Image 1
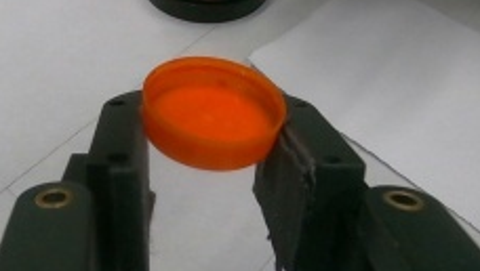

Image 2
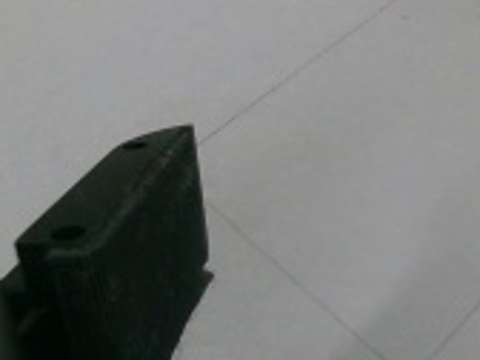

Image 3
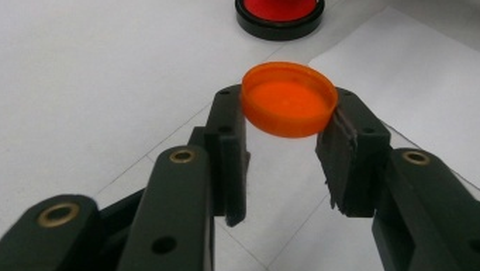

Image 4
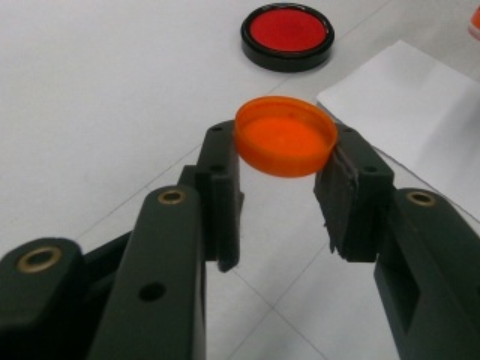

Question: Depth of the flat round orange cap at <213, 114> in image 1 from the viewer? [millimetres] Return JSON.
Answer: {"value_mm": 106}

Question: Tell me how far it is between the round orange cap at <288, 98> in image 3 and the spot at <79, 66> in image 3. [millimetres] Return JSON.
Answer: {"value_mm": 179}

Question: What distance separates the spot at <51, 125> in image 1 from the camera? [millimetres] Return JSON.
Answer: {"value_mm": 184}

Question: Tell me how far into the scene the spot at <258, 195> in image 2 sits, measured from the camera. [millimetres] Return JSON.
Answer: {"value_mm": 177}

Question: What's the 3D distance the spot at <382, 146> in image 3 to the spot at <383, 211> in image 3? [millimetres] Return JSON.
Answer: {"value_mm": 18}

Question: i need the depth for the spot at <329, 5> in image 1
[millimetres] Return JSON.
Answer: {"value_mm": 252}

